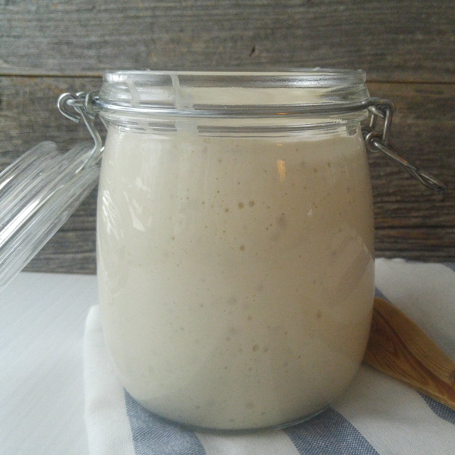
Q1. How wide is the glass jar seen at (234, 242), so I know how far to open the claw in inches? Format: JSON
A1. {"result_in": 4.1}

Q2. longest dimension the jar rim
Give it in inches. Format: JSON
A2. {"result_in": 3.9}

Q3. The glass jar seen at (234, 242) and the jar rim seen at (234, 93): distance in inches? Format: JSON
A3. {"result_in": 2.2}

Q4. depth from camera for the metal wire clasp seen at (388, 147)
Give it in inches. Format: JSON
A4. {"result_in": 12.8}

